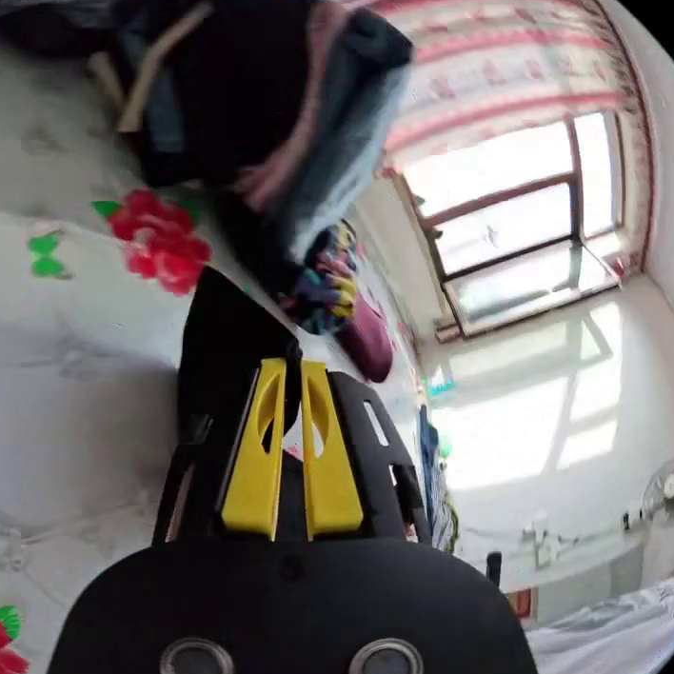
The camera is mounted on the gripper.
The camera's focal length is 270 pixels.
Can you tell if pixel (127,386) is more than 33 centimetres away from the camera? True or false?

False.

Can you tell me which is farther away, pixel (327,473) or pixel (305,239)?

pixel (305,239)

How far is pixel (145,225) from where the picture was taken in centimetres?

24.8

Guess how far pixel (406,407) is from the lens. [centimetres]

127.7

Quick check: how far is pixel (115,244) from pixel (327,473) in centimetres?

29.4

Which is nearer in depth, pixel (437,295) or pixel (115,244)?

pixel (115,244)

